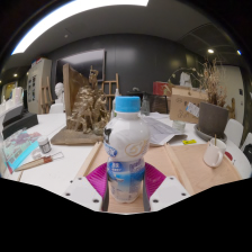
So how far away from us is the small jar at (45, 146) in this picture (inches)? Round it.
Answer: Roughly 12 in from the viewpoint.
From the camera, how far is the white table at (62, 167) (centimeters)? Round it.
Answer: Approximately 25 cm.
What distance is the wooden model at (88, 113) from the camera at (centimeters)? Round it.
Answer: 41 cm from the camera.
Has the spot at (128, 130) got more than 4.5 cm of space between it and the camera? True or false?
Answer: True.
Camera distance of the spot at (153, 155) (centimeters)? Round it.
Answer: The camera is 33 cm from the spot at (153, 155).
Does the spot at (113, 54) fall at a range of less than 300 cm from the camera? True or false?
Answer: True.
